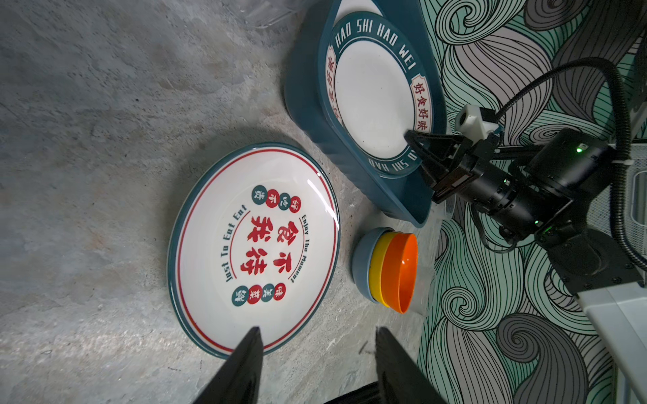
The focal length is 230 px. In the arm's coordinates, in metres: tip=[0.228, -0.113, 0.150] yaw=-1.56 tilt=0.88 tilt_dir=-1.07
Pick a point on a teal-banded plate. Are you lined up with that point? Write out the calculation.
Teal-banded plate: at (254, 246)
Going straight down, the gripper lands at: (197, 266)
Error right in the picture ≈ 0.058 m
Error up in the picture ≈ 0.002 m
Picture right, in the arm's axes = (cos(yaw), sin(yaw)) = (cos(-1.56), sin(-1.56)) = (0.011, -1.000)
Picture up, in the arm's axes = (-sin(yaw), cos(yaw)) = (1.000, 0.011)
Move = error right × picture right + error up × picture up = 0.058 × (0.011, -1.000) + 0.002 × (1.000, 0.011) = (0.003, -0.058) m
Target = tip + move = (0.228, -0.113) + (0.003, -0.058) = (0.231, -0.171) m
Length of the move = √(0.003² + (-0.058)²) = 0.058 m
Lined up (within 0.02 m)? 0.058 ≥ 0.02, so no
